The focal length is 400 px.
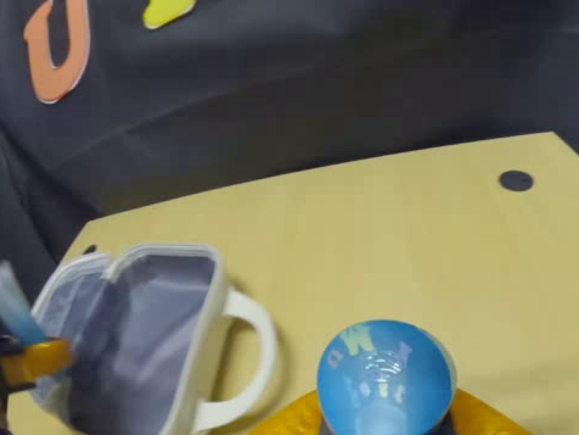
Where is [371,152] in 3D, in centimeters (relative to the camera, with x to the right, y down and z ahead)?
(13.8, -12.5, 63.2)

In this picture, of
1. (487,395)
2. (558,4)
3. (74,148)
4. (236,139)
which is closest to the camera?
(487,395)

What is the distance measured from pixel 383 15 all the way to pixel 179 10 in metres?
0.327

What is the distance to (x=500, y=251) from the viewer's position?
38.8 centimetres

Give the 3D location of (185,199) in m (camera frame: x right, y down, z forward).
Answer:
(-0.212, -0.040, 0.751)

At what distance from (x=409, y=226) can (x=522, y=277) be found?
0.558ft

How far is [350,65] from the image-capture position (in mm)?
528

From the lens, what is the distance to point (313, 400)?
123 mm

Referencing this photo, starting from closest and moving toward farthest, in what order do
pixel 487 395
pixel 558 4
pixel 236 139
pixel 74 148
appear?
pixel 487 395 → pixel 558 4 → pixel 236 139 → pixel 74 148

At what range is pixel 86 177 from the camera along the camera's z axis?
2.730 feet

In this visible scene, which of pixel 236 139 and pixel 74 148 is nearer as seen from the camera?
pixel 236 139

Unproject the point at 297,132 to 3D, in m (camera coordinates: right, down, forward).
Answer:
(0.010, -0.161, 0.629)

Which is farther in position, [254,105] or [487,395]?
[254,105]

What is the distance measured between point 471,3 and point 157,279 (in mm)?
643

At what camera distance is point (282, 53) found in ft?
1.749

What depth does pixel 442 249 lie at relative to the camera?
426 mm

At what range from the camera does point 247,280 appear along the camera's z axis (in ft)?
1.603

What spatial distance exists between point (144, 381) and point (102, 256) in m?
0.308

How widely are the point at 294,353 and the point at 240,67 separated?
18.60 inches

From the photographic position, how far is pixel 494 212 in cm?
44.4

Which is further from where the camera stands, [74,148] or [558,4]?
[74,148]

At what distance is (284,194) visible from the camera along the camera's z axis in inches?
25.23

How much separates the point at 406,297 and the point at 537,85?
446 millimetres
